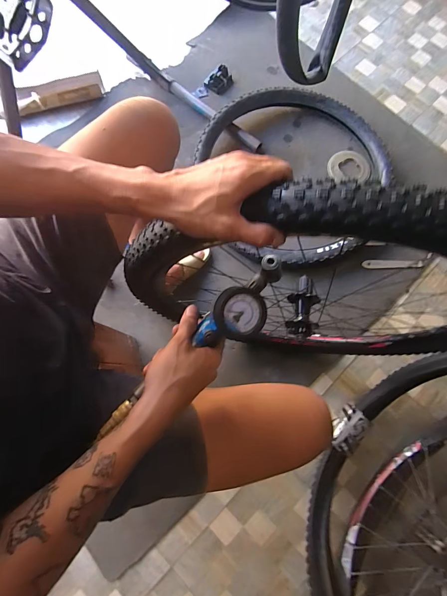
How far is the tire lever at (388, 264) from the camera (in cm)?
98.3
